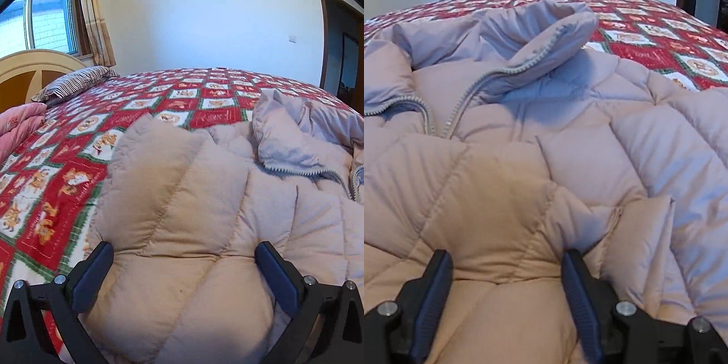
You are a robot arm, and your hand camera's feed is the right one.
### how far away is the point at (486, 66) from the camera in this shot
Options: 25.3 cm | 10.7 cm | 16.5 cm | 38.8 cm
25.3 cm

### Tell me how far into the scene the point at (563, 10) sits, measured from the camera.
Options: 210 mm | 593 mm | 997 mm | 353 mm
210 mm

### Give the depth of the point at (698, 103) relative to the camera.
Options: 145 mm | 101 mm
145 mm

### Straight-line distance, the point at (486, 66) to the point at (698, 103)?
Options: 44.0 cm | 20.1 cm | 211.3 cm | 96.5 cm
20.1 cm

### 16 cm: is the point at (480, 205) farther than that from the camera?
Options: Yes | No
No

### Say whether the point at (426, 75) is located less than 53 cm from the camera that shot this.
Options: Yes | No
Yes

